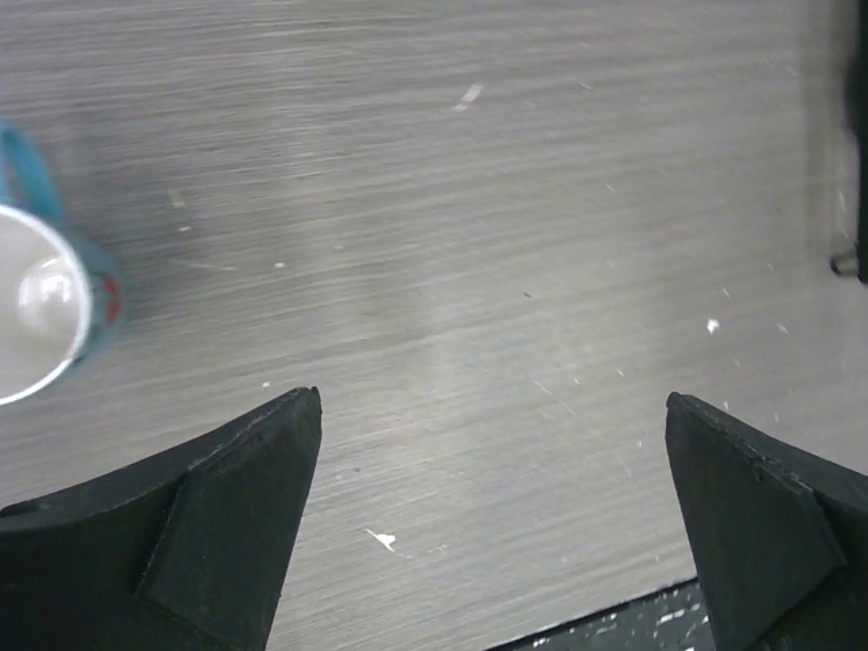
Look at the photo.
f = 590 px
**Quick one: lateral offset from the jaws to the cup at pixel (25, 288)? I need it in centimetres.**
That's 20.3 cm left.

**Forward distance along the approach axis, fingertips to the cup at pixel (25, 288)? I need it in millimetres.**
Still 92 mm.

